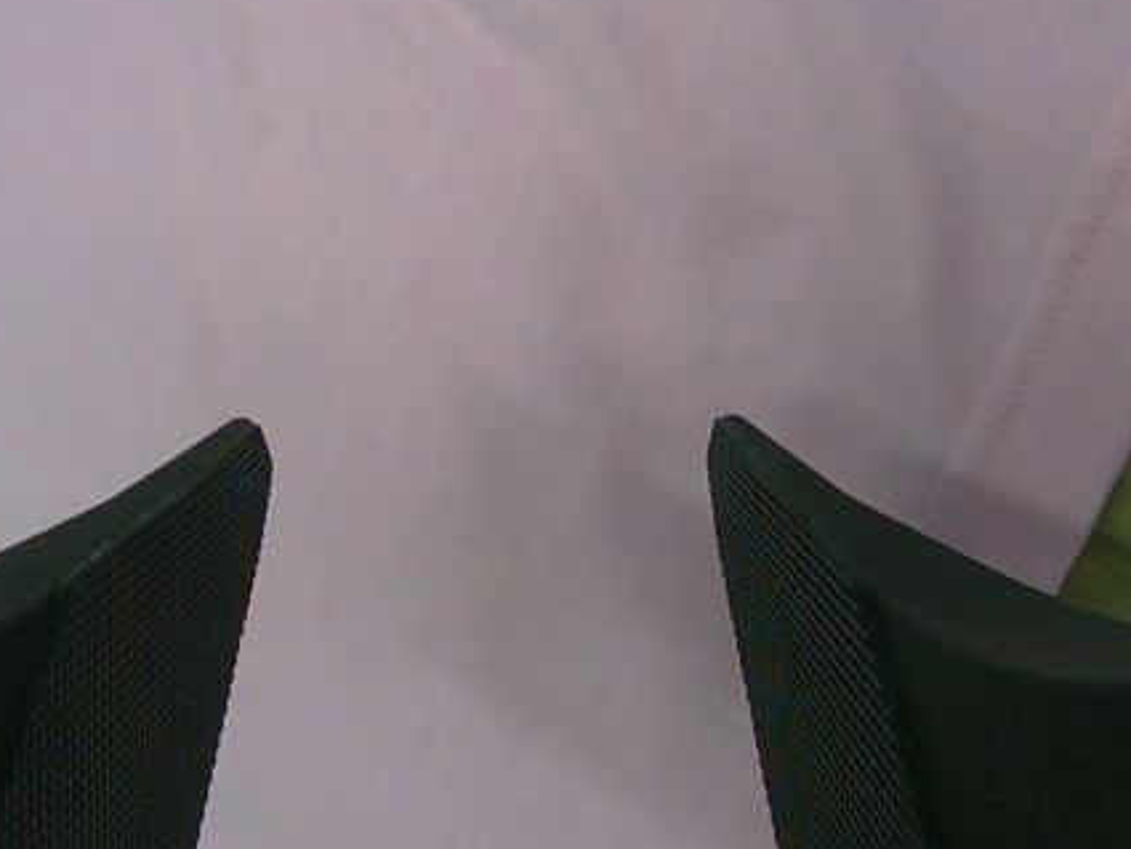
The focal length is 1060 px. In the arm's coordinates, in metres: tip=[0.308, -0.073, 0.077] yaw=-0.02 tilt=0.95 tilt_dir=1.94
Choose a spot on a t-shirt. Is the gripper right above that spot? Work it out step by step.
T-shirt: pixel (483, 75)
Where the gripper would land: (644, 400)
Gap right in the picture ≈ -0.034 m
Gap up in the picture ≈ 0.065 m
Picture right, in the arm's axes = (cos(yaw), sin(yaw)) = (cos(-0.02), sin(-0.02)) = (1.000, -0.020)
Picture up, in the arm's axes = (-sin(yaw), cos(yaw)) = (0.020, 1.000)
Move = gap right × picture right + gap up × picture up = -0.034 × (1.000, -0.020) + 0.065 × (0.020, 1.000) = (-0.033, 0.066) m
New position = tip + move = (0.308, -0.073) + (-0.033, 0.066) = (0.275, -0.007) m
Length of the move = √((-0.033)² + 0.066²) = 0.074 m
Lined up (within 0.02 m)? 0.074 ≥ 0.02, so no
